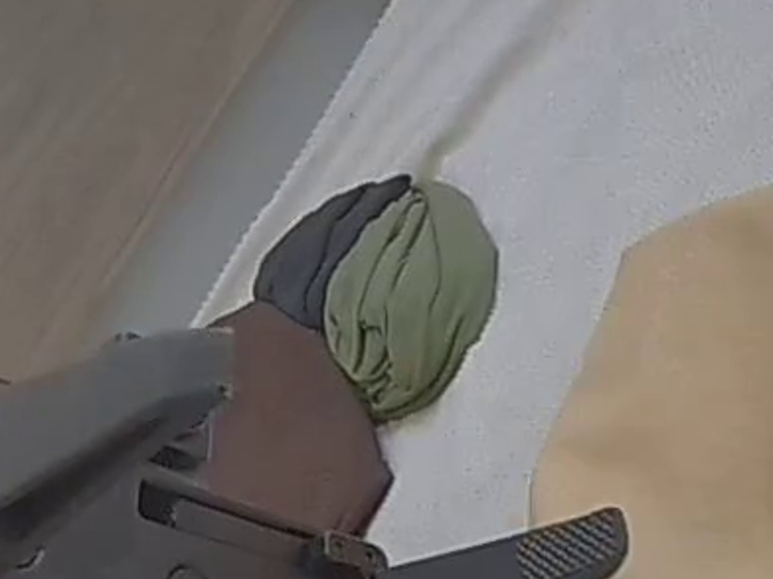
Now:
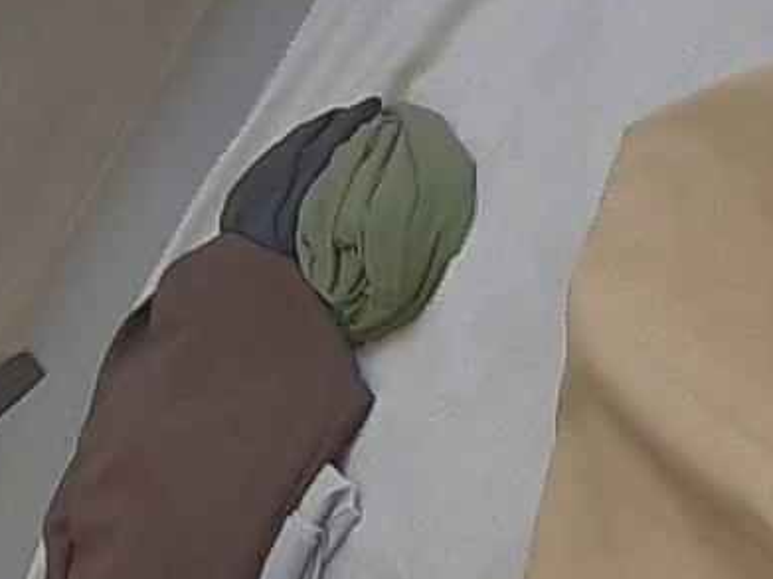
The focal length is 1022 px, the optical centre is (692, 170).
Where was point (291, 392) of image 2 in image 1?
[315, 462]
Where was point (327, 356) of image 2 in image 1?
[350, 431]
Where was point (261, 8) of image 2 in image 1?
[305, 63]
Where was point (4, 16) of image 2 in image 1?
[53, 68]
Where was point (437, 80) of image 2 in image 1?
[466, 160]
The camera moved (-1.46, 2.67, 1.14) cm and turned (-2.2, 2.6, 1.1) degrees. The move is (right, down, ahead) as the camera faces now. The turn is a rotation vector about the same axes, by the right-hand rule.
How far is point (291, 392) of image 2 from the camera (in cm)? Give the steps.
In image 1: (315, 462)
Lens distortion: too large to triangulate
Depth ≈ 46.0 cm
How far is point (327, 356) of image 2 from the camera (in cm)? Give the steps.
In image 1: (350, 431)
Lens distortion: too large to triangulate
Depth ≈ 46.8 cm
